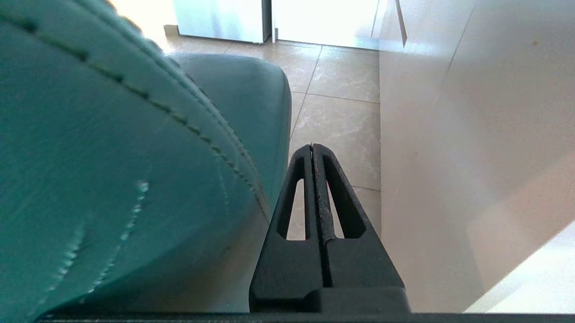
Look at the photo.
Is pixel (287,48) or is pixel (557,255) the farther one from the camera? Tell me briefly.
Looks like pixel (287,48).

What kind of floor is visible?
Beige tiled floor

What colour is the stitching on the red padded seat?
The padded item is teal, with darker teal stitching.

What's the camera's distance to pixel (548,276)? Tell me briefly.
23.5cm or so.

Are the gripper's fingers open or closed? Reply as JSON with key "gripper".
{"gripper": "closed"}

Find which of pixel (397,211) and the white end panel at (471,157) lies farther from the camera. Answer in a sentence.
Pixel (397,211) is the more distant one.

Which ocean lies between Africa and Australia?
The Indian Ocean lies between Africa and Australia.

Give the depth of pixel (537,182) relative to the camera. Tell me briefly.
23.5cm.

